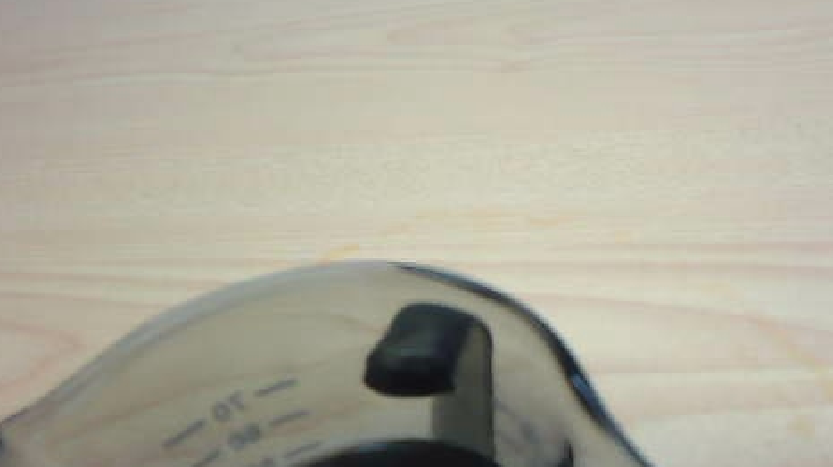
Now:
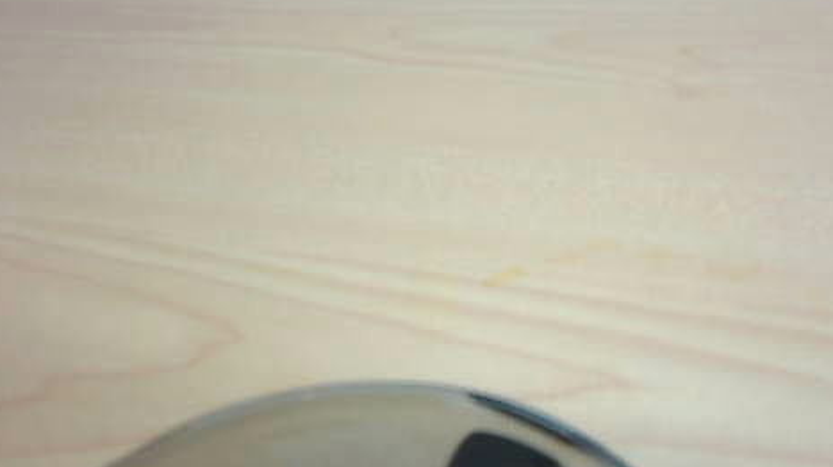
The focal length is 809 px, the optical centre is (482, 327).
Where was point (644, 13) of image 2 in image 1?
[477, 2]
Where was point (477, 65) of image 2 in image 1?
[317, 67]
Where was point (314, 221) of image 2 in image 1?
[156, 229]
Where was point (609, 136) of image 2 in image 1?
[440, 116]
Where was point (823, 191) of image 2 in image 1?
[632, 139]
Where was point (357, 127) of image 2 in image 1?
[200, 138]
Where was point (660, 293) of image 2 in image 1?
[482, 247]
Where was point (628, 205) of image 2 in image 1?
[456, 175]
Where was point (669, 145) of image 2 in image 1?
[495, 116]
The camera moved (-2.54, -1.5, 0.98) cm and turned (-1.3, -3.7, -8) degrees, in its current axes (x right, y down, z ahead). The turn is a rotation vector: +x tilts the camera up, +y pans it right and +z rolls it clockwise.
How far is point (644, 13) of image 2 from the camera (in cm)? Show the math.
In image 1: (477, 2)
Lens distortion: small
With the camera's turn undone = (477, 2) rotated by (1.3, 3.7, 8) degrees = (577, -14)
Disparity in x = 577 − 644 = -67 px
Pixels from centre = 577 − 482 = 95 px
Depth = (focal length × move right − pixels from centre × move ahead) ÷ disparity = (809 × (-2.54) − 95 × 0.98) ÷ (-67) = (-2054.86 − 93.1) ÷ (-67) = -2147.96 ÷ (-67) = 32.1 cm
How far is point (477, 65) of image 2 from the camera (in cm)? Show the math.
In image 1: (317, 67)
Lens distortion: small
With the camera's turn undone = (317, 67) rotated by (1.3, 3.7, 8) degrees = (408, 32)
Disparity in x = 408 − 477 = -69 px
Pixels from centre = 408 − 482 = -74 px
Depth = (focal length × move right − pixels from centre × move ahead) ÷ disparity = (809 × (-2.54) − (-74) × 0.98) ÷ (-69) = (-2054.86 − (-72.52)) ÷ (-69) = -1982.34 ÷ (-69) = 28.7 cm
